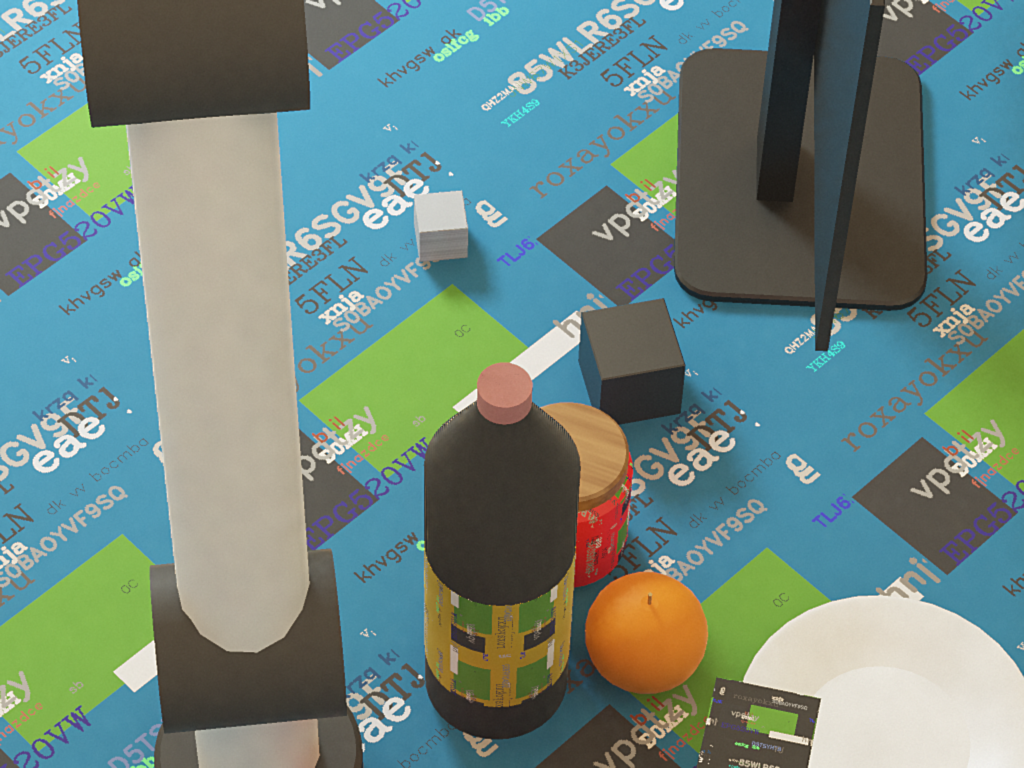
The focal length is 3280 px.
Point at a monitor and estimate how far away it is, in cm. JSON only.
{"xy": [771, 168], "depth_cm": 221.0}
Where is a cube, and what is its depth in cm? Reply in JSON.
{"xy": [440, 226], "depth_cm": 219.1}
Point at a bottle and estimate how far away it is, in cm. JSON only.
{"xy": [499, 560], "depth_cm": 183.7}
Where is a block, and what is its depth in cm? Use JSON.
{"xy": [632, 361], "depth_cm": 210.1}
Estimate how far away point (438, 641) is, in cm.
194.2
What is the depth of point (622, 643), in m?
1.975
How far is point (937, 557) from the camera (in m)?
2.085
